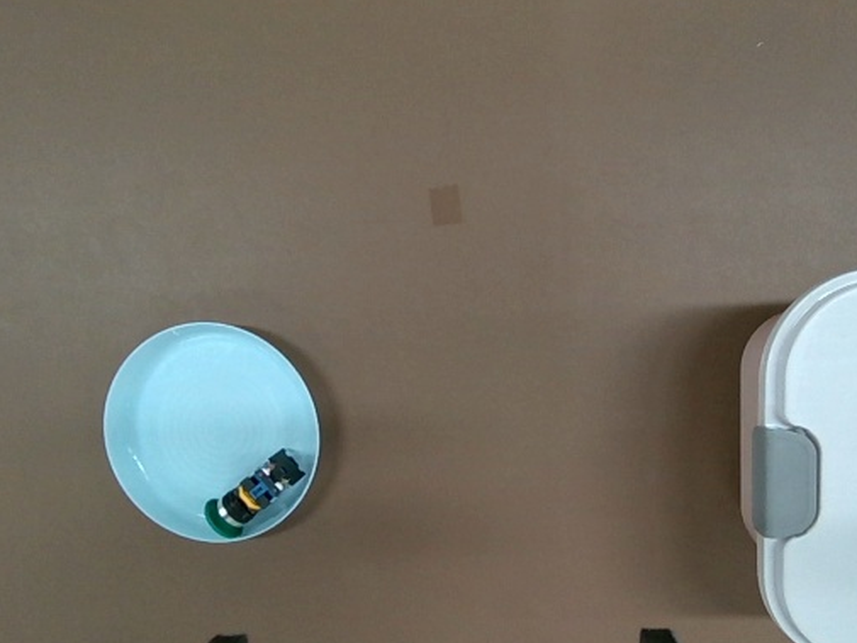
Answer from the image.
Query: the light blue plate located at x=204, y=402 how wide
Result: 18.4 cm
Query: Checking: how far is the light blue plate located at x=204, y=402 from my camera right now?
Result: 55.5 cm
